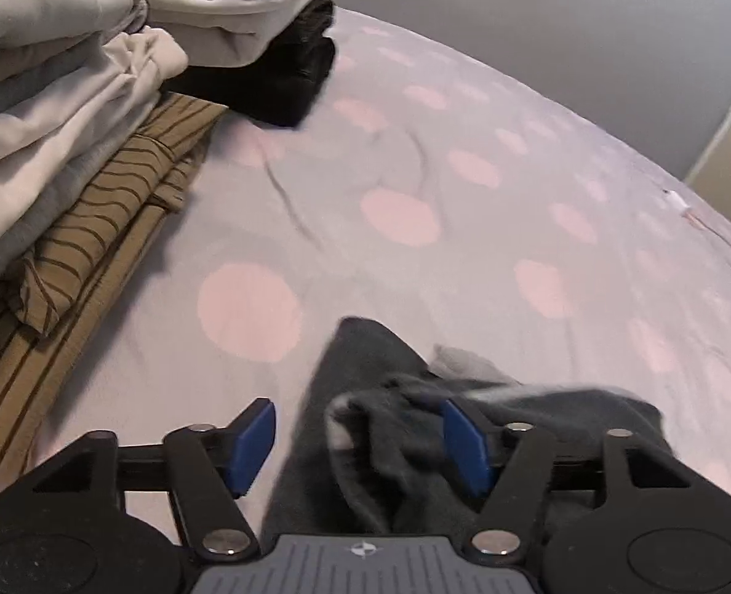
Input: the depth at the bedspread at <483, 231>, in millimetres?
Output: It's 424 millimetres away.
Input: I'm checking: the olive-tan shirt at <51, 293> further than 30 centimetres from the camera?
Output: nope
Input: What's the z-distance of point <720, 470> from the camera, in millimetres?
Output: About 320 millimetres.
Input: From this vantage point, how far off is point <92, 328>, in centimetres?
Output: 18.5 centimetres from the camera.
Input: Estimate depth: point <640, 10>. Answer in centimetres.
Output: It's roughly 133.1 centimetres from the lens.
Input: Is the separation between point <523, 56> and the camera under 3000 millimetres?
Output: yep
